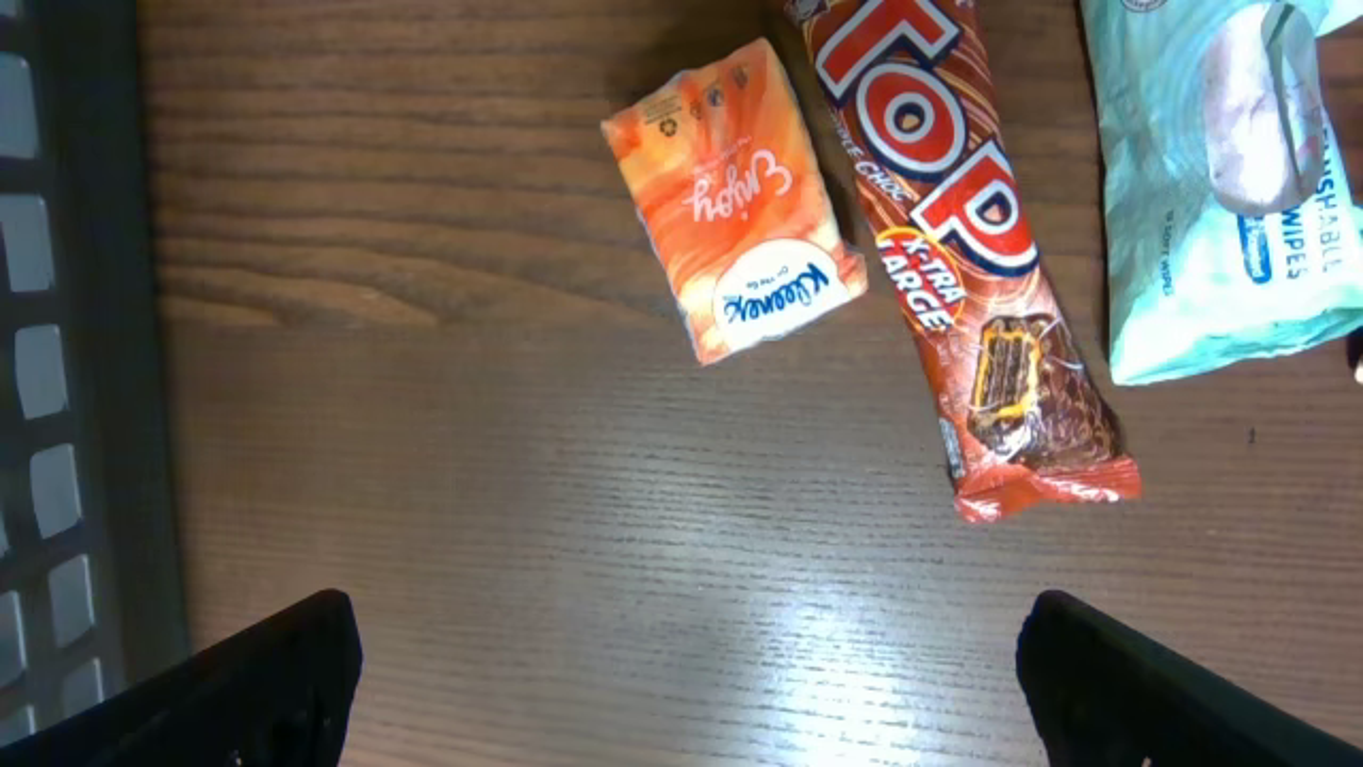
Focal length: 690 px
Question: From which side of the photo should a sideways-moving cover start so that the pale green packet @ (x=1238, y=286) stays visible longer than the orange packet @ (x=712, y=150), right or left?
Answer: left

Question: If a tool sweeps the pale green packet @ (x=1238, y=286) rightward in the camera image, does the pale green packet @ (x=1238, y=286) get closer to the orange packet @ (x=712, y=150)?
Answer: no

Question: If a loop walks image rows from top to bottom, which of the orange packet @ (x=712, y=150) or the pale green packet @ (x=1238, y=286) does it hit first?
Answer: the orange packet

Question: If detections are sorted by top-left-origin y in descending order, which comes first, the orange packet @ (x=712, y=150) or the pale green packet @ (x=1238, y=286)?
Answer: the pale green packet

